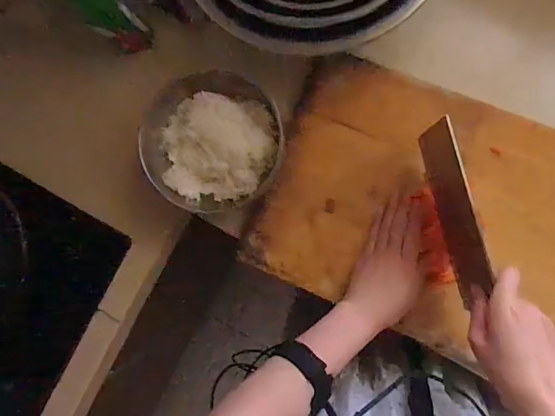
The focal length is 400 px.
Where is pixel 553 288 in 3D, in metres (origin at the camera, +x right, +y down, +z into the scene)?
(0.341, 0.100, 0.477)

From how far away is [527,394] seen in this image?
320 mm

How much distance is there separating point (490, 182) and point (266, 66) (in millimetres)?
320

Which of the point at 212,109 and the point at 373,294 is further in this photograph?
the point at 212,109

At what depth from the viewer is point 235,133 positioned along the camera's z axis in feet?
1.660

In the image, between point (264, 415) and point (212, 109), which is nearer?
point (264, 415)

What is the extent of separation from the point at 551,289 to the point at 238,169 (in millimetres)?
416

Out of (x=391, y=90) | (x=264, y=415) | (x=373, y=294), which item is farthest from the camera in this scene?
(x=391, y=90)

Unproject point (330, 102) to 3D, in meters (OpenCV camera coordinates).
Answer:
(0.070, -0.140, 0.530)

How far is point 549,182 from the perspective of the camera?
0.475 m

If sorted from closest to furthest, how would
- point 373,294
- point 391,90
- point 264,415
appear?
point 264,415, point 373,294, point 391,90

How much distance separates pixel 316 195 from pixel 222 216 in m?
0.127

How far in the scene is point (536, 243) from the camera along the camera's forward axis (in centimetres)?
48.3

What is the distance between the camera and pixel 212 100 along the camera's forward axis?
0.517 m

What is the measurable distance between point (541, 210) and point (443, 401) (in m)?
0.260

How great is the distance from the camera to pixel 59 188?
0.527 metres

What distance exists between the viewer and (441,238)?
1.564 feet

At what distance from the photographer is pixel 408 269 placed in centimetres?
46.9

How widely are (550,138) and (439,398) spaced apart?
0.337 metres

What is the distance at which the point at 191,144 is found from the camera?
1.670 feet

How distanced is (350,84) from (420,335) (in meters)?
0.335

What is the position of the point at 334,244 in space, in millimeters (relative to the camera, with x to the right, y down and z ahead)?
(77, 49, 540)
